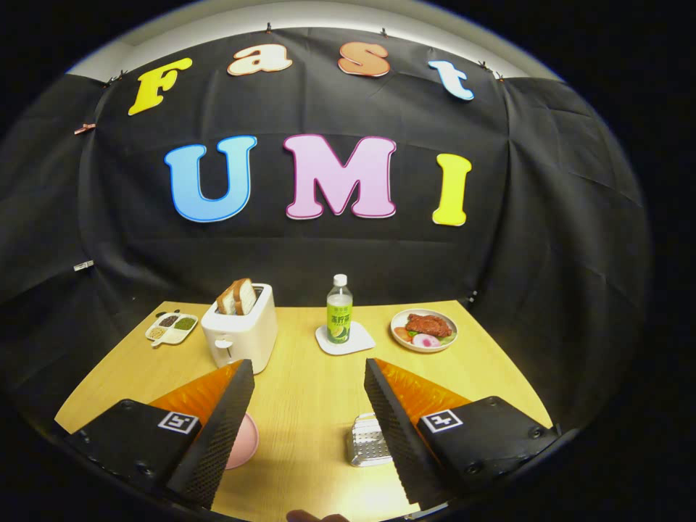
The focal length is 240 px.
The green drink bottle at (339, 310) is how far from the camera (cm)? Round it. about 54 centimetres
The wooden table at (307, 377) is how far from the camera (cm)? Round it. about 47 centimetres
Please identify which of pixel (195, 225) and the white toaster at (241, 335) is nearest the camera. the white toaster at (241, 335)
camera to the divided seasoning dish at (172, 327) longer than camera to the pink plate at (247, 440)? yes
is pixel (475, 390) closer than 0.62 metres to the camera yes
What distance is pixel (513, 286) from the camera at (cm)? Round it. about 79 centimetres
